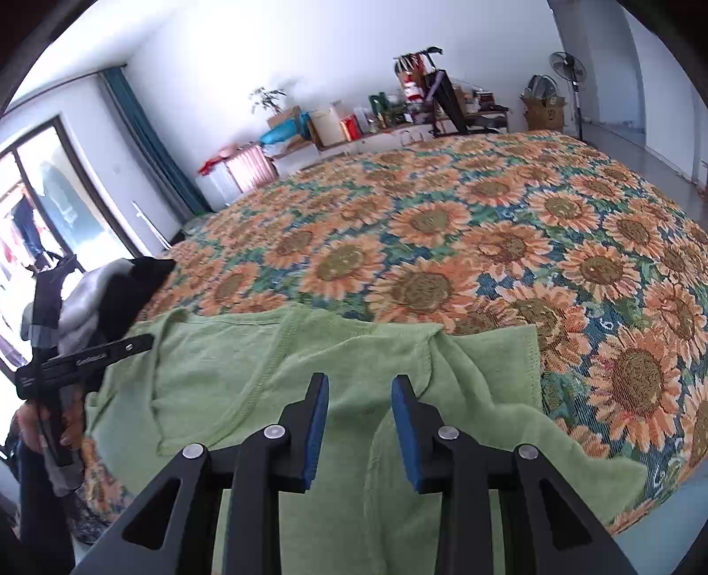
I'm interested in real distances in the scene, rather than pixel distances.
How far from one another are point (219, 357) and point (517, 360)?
0.20 m

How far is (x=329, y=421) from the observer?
0.13 m

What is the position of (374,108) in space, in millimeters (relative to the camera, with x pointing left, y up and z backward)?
(-151, 1578, -1699)

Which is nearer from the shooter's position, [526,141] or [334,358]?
[334,358]

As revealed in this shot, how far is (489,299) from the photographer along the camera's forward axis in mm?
167

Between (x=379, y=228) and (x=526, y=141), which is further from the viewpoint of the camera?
(x=526, y=141)

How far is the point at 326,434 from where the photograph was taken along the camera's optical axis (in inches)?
4.97

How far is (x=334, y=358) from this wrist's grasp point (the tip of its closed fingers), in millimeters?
27

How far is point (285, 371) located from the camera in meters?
0.16

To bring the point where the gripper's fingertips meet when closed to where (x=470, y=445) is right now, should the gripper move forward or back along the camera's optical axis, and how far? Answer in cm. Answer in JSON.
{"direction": "back", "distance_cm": 6.0}

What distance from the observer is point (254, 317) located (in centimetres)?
21.5

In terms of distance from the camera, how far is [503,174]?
27.5cm

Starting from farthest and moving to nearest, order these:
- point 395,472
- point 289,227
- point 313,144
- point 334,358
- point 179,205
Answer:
point 179,205 → point 313,144 → point 289,227 → point 334,358 → point 395,472

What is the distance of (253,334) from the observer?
197 mm

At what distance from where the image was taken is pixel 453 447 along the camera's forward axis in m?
0.07

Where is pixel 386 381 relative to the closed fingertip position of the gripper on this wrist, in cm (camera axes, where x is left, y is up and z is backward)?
(-1.5, 0.2, -0.4)

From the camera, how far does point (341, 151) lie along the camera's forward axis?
6.092ft

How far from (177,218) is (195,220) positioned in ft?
0.68

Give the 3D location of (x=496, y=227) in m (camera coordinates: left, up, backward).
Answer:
(-0.125, 0.074, -0.211)

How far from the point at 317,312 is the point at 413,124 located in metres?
2.04

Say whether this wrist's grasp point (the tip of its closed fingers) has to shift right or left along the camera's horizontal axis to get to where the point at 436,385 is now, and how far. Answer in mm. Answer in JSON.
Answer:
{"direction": "right", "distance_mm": 37}

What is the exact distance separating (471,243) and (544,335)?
0.342 ft

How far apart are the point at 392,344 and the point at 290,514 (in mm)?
103

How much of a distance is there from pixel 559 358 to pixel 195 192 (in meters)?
3.09

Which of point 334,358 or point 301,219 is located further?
point 301,219

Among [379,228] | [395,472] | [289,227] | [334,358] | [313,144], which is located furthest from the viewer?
[313,144]

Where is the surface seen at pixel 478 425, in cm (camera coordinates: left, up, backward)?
(-5.5, -5.1, -10.6)
